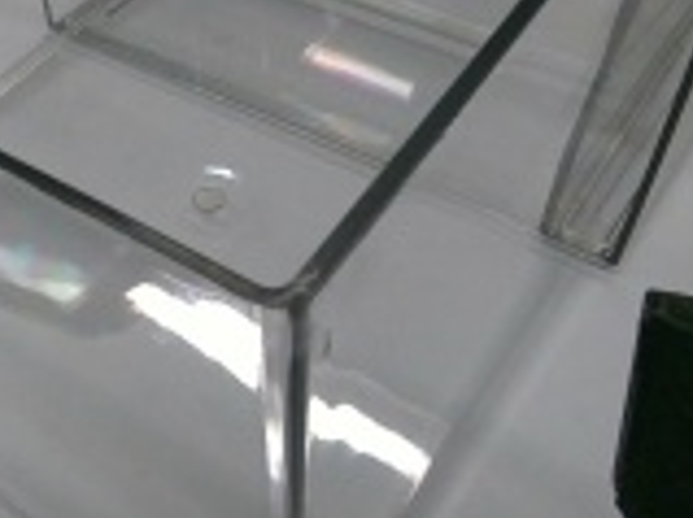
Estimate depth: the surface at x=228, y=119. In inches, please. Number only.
8.9
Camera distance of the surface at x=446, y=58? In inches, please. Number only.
9.7
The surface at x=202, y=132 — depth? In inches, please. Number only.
8.8
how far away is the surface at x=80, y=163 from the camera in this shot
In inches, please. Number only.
8.4
